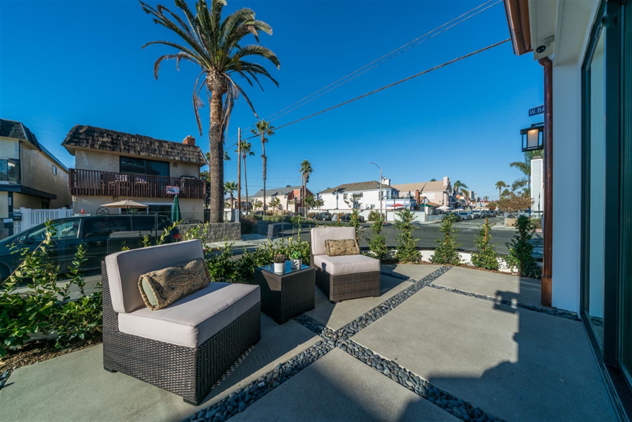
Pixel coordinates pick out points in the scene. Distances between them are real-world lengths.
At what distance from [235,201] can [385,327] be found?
4199 cm

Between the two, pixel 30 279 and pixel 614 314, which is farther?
pixel 30 279

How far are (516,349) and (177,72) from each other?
10.5 metres

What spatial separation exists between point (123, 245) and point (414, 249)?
5562 millimetres

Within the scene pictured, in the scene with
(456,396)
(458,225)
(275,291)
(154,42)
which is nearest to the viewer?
(456,396)

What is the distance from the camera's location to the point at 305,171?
33.5 m

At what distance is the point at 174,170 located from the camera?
1223cm

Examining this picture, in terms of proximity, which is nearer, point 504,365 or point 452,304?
point 504,365

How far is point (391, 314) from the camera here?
3.00 metres

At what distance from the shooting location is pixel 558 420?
147 cm

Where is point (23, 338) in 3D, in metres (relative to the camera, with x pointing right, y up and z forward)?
(-2.46, -1.07, 1.94)

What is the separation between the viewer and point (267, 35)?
7.48 metres

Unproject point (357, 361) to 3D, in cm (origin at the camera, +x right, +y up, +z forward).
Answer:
(37, -134, 205)

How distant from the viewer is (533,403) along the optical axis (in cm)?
160

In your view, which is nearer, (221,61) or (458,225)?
(221,61)

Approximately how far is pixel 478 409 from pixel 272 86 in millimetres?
9942

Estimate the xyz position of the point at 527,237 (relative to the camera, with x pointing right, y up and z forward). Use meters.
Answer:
(4.05, -0.50, 4.40)

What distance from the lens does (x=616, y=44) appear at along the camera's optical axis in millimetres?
1754

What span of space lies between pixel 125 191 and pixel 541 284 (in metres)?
14.0

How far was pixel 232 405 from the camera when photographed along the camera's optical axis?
62.6 inches

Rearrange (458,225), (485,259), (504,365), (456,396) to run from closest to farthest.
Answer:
(456,396) < (504,365) < (485,259) < (458,225)

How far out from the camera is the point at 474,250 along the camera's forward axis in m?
6.52

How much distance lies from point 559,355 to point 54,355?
465 centimetres
